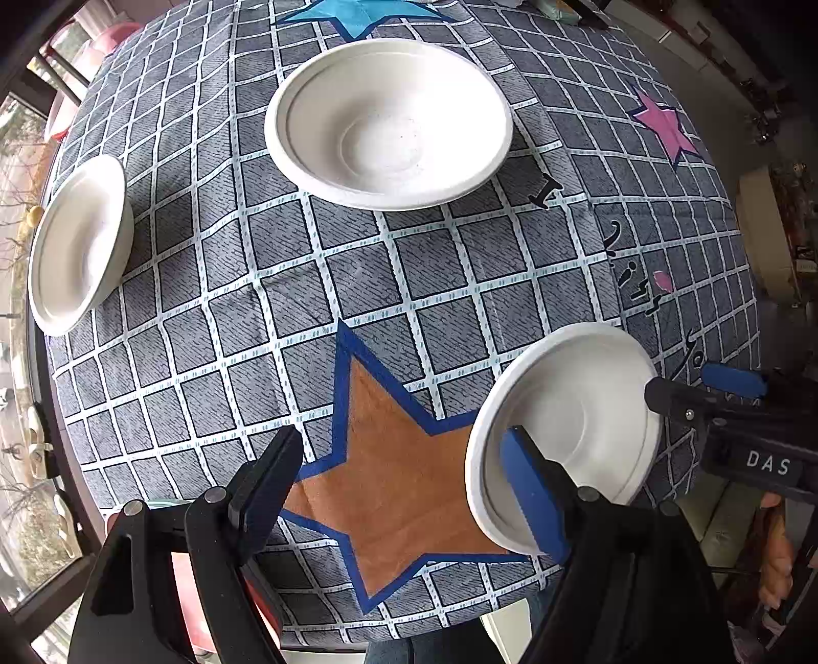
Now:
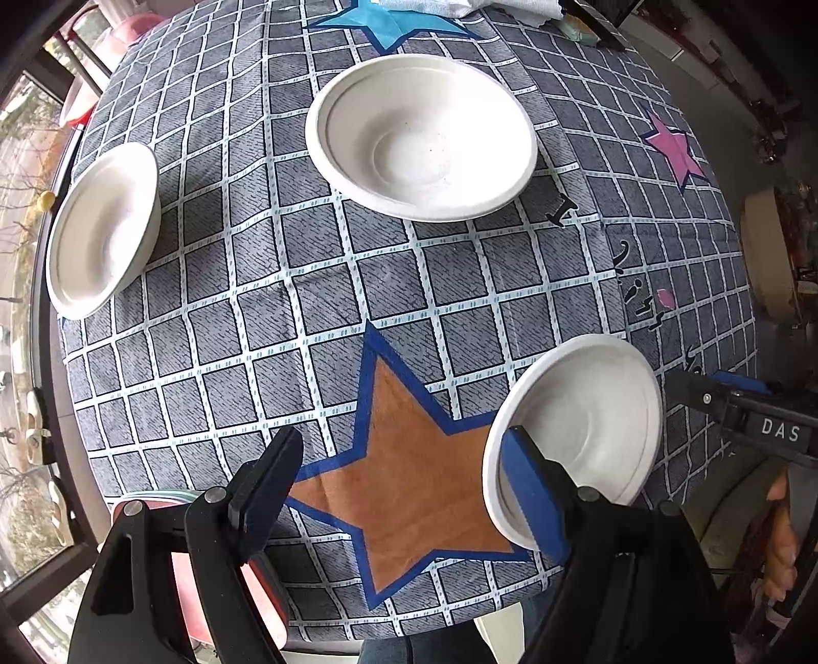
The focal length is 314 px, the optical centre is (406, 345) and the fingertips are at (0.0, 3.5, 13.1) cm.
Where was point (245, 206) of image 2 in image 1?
[213, 209]
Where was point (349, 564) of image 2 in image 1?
[339, 570]
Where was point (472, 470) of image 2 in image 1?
[458, 472]
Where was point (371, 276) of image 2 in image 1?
[342, 272]
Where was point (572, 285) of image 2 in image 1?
[560, 270]
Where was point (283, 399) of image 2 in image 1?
[259, 405]
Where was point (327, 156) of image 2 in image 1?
[286, 151]
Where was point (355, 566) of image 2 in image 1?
[345, 572]
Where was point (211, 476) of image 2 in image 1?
[196, 485]
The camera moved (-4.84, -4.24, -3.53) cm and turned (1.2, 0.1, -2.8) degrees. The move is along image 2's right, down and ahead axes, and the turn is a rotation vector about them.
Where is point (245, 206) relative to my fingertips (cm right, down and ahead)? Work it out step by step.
Same point in image 1: (213, 209)
Lens distortion: too large to triangulate
Depth ≈ 23.7 cm
Right of the camera ≈ -14.6 cm
Down from the camera ≈ -12.6 cm
From the fingertips = (right, down, depth) - fingertips = (-14.6, -12.6, 23.7) - (0.0, 3.5, 13.1) = (-14.6, -16.1, 10.6) cm
Would closing now pinch that exact spot? no
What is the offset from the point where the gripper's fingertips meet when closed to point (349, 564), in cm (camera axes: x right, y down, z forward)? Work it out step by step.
Same point in image 1: (339, 570)
Lens distortion: too large to triangulate
Depth ≈ 24.3 cm
Right of the camera ≈ -5.4 cm
Down from the camera ≈ 21.0 cm
From the fingertips = (right, down, depth) - fingertips = (-5.4, 21.0, 24.3) - (0.0, 3.5, 13.1) = (-5.4, 17.5, 11.2) cm
Would closing now pinch that exact spot? no
